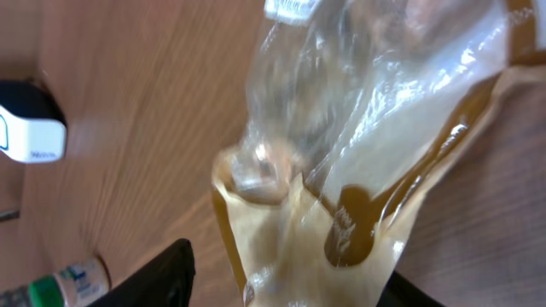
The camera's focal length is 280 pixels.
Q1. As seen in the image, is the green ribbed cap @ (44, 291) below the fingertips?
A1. yes

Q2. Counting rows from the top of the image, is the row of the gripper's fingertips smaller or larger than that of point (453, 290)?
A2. smaller

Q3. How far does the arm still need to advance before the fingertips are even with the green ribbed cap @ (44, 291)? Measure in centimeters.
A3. roughly 18.7 cm

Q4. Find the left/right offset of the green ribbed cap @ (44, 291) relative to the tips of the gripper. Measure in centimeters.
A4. 30.8 cm to the left

